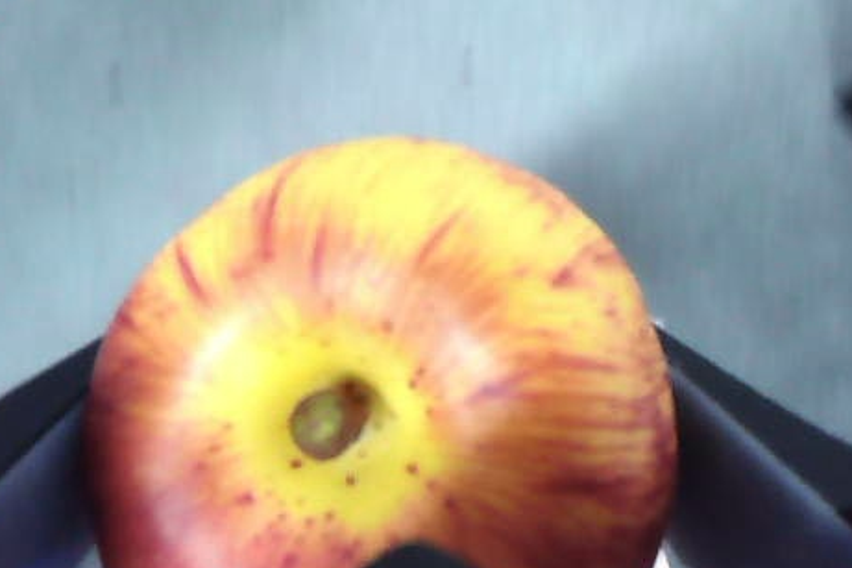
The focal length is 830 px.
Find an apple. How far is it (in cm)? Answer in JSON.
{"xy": [392, 348], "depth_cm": 8.5}
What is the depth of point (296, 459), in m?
0.083
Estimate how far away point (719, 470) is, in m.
0.103
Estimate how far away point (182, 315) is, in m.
0.091
